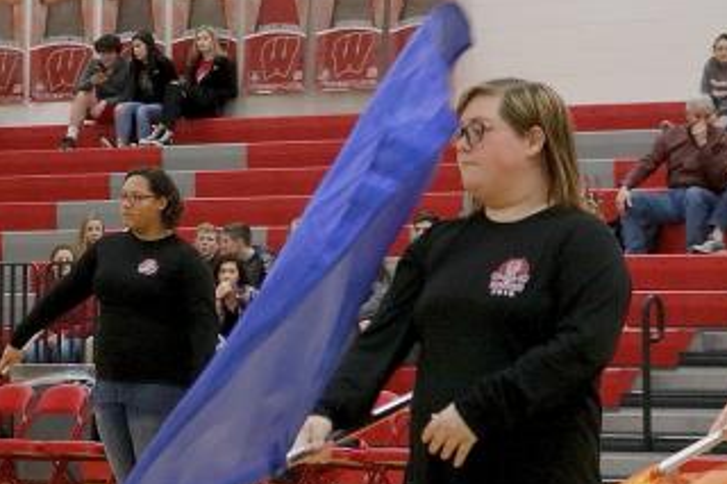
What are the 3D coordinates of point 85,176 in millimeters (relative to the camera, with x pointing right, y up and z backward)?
(-2450, 581, -24557)

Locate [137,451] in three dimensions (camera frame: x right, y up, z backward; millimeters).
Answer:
(-963, -891, -11864)

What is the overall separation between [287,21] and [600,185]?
4.55 meters

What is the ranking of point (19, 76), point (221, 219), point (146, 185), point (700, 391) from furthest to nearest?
1. point (19, 76)
2. point (221, 219)
3. point (700, 391)
4. point (146, 185)

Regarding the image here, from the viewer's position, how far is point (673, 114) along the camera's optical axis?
23152 mm

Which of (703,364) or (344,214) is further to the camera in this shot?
(703,364)

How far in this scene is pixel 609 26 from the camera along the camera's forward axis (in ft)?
78.3

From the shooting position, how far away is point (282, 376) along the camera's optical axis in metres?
5.91

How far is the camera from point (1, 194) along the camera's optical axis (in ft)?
82.2

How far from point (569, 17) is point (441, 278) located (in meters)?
18.3

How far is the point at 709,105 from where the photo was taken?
814 inches

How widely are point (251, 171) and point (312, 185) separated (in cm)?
68

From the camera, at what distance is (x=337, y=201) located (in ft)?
19.9

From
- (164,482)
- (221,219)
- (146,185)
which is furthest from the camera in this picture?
(221,219)

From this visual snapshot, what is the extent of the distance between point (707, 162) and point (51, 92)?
27.8ft

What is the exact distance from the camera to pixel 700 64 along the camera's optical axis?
23.3 meters

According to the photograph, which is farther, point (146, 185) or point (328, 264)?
point (146, 185)

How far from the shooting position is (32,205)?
24.2 meters

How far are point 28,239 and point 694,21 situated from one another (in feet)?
19.3

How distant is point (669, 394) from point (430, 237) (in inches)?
520

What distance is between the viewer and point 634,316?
64.8 feet

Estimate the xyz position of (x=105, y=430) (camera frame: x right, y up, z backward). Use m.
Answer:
(-1.09, -0.80, -11.75)

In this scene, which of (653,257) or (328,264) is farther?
(653,257)
